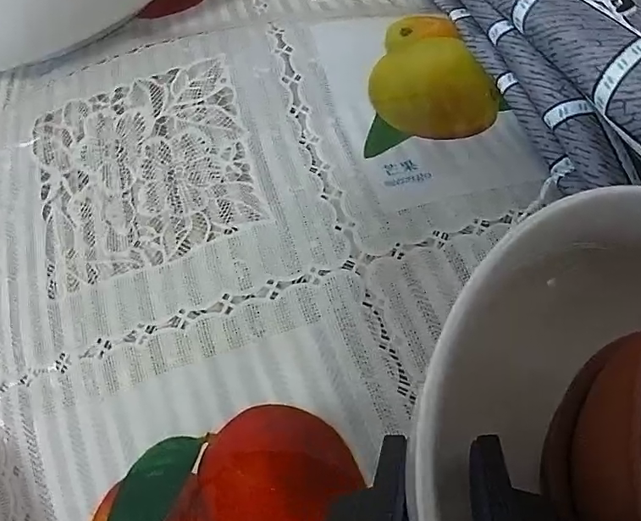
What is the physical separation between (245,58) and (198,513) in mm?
159

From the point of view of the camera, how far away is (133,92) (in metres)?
0.186

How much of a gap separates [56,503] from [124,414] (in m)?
0.034

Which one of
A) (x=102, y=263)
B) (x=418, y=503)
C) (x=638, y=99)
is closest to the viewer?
(x=418, y=503)

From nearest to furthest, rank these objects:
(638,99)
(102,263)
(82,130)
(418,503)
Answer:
(418,503)
(638,99)
(102,263)
(82,130)

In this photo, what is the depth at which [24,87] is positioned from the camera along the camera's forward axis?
0.195 metres

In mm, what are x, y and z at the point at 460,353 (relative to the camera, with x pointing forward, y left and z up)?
(85, -23, -16)

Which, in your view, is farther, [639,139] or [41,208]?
[41,208]

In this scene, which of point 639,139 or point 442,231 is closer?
point 639,139

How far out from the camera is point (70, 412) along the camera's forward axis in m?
0.136

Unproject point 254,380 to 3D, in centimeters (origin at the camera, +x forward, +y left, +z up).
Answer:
(14.0, 1.9, -3.2)

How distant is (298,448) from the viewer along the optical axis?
131mm

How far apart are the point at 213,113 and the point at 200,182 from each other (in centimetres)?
2.9

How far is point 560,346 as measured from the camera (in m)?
0.111

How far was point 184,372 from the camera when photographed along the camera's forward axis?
5.56 inches

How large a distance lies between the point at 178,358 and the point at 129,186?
0.208ft

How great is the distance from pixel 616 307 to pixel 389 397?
6.5 cm

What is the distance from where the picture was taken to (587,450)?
7.9cm

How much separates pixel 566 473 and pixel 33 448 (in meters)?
0.141

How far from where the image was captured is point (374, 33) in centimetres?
20.0

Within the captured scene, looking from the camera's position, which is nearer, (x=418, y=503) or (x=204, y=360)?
(x=418, y=503)

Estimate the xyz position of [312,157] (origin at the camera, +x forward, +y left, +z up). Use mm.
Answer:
(175, 4, 34)

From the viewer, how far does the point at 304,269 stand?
155 mm
